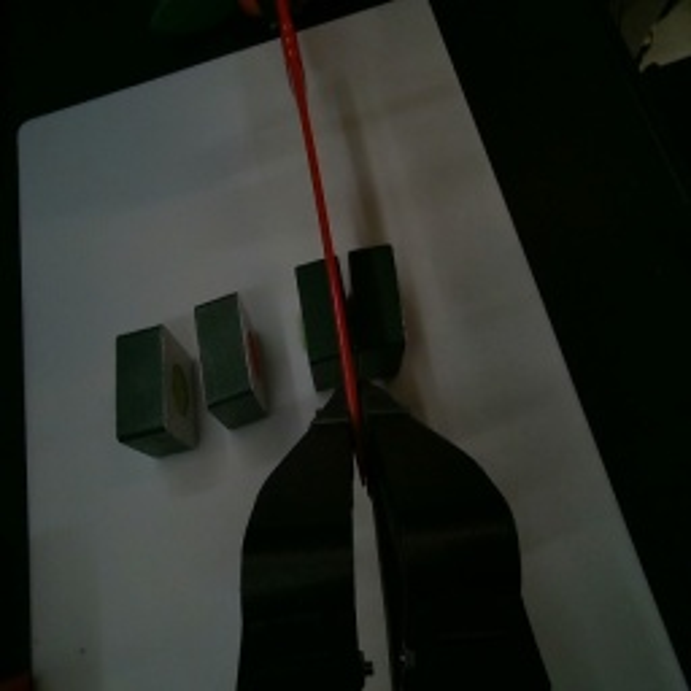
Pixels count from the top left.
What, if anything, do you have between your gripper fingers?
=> I have a long, thin red object between my gripper fingers.
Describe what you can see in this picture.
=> In a dimly lit scene, a black gripper with a thin object between its fingers reaches over a pale flat board with several small blocks standing on it.
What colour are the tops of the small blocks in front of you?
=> The tops of the blocks are dark green.
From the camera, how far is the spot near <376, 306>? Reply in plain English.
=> From the lens, the spot near <376, 306> is about 160 millimetres away.
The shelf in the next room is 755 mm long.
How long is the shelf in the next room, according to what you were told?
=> 755 mm
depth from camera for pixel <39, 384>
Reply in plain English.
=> The range from the camera to pixel <39, 384> is 202 millimetres.
